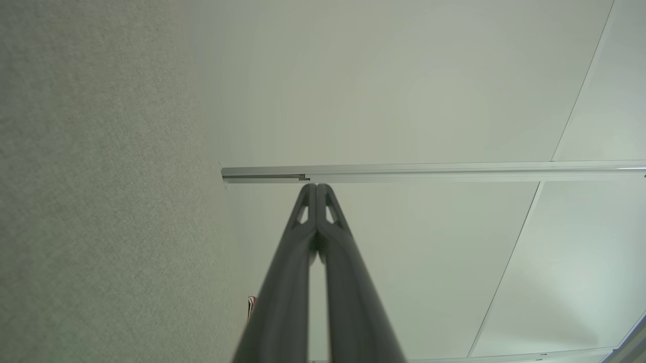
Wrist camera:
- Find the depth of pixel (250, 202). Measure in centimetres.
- About 76.4 cm.
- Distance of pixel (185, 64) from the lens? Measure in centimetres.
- Estimated at 28.3 cm.
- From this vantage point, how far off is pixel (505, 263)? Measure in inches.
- I'd say 34.6 in.
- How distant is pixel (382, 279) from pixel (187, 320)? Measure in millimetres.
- Best guess: 768 mm.
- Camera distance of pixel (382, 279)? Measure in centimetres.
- 90.5 cm, roughly.
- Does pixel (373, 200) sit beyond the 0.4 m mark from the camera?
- Yep.
